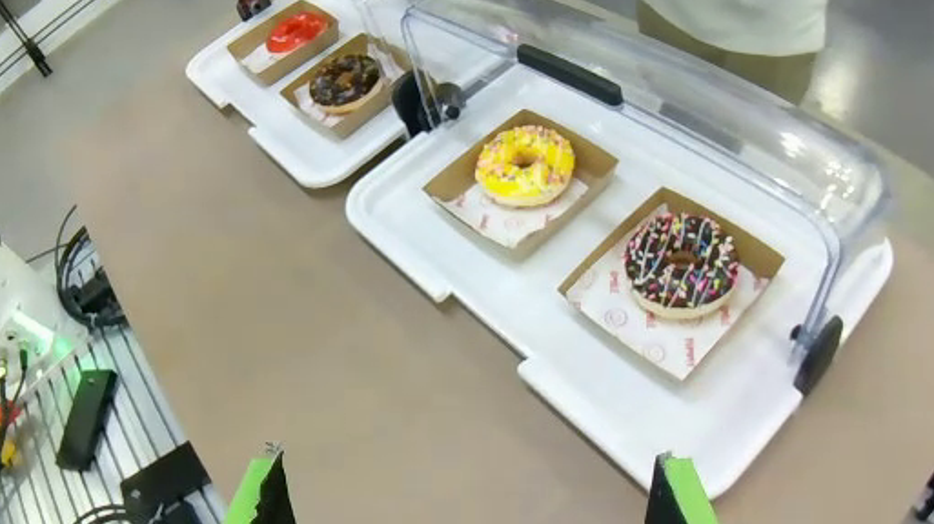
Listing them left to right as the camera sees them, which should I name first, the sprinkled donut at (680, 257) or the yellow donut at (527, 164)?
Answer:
the yellow donut
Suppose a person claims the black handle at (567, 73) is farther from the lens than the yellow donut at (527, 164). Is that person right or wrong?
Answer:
wrong
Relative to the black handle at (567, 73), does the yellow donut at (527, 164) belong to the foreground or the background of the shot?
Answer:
the background
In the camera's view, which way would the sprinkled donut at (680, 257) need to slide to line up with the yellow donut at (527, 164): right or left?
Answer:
left
